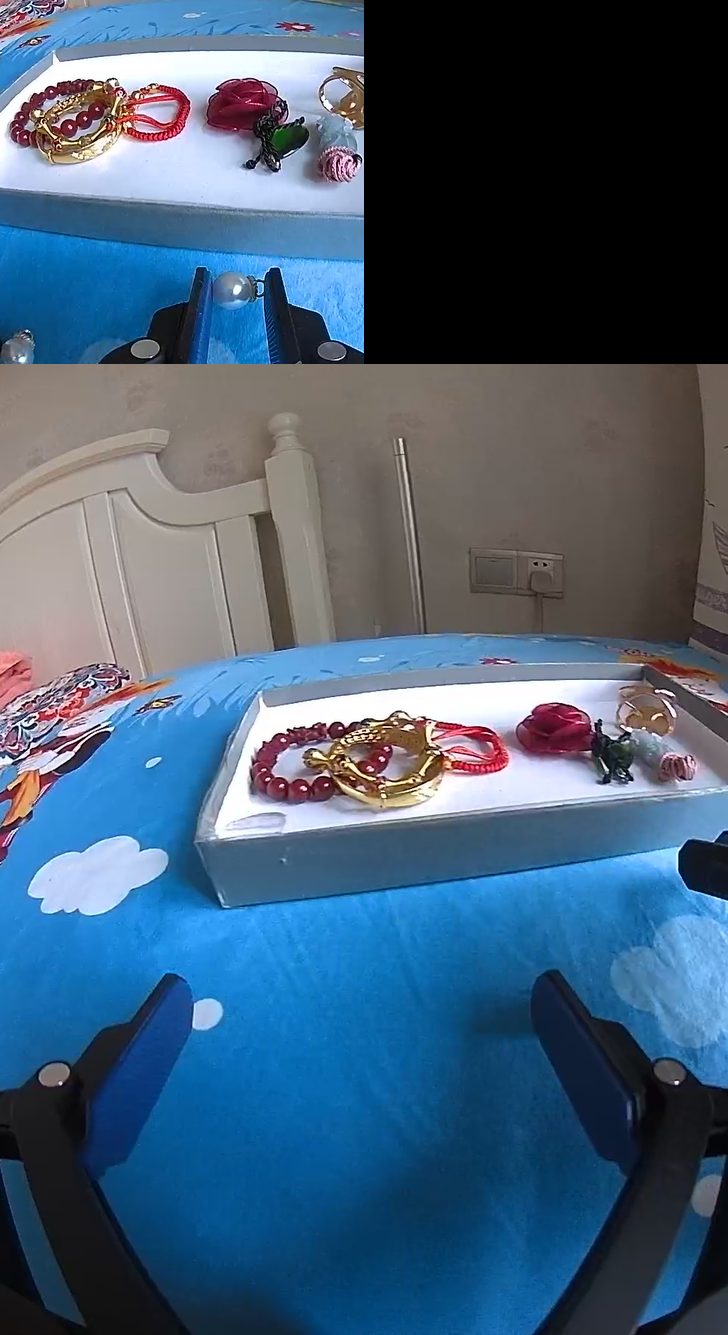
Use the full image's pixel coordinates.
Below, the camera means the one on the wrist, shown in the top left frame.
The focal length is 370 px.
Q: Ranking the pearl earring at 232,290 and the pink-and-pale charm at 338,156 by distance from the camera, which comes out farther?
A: The pink-and-pale charm
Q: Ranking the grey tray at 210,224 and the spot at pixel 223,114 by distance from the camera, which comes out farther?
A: The spot at pixel 223,114
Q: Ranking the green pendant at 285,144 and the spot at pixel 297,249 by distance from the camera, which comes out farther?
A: The green pendant at 285,144
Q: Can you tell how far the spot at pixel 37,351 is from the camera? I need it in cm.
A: 13.1 cm
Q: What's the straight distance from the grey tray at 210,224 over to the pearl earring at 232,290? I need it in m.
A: 0.029 m
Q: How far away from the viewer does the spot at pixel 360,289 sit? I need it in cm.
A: 12.8 cm
